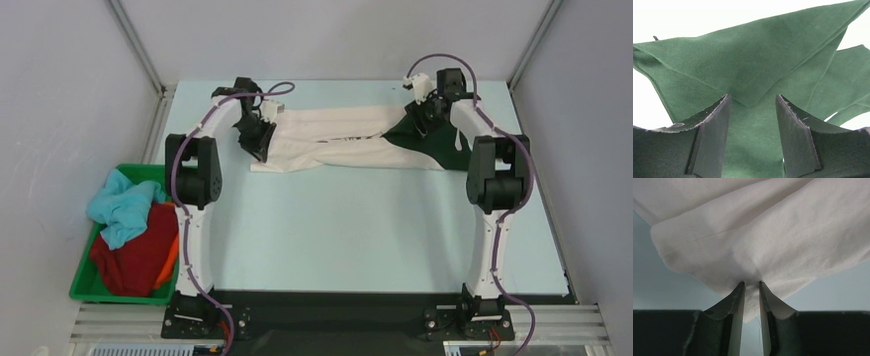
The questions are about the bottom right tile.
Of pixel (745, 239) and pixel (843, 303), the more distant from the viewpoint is pixel (843, 303).
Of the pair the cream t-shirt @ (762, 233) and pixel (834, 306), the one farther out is pixel (834, 306).
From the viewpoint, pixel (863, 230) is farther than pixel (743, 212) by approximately 0.025 m.
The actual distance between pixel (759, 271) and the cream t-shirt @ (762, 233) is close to 0.037 m.
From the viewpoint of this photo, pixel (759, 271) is 0.139 m away.
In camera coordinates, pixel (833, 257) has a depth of 0.144 m.
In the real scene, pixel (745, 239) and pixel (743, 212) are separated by 0.021 m, point to point.
